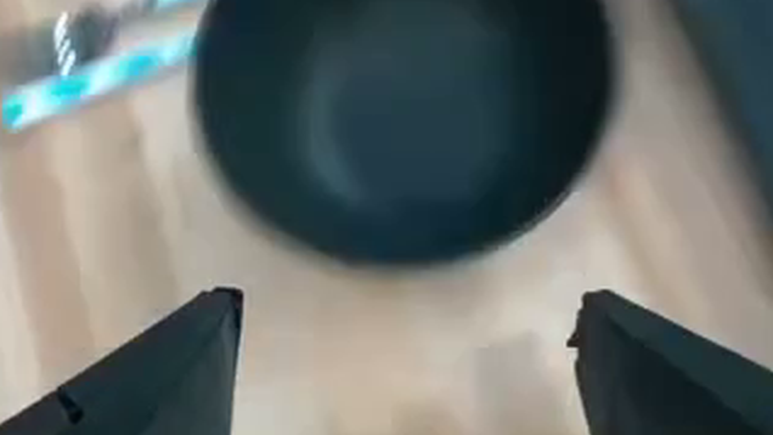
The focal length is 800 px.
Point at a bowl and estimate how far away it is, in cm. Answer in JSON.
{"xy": [402, 71], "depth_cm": 32.9}
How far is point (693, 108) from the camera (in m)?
0.32
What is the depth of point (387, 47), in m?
0.33
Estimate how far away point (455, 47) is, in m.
0.32
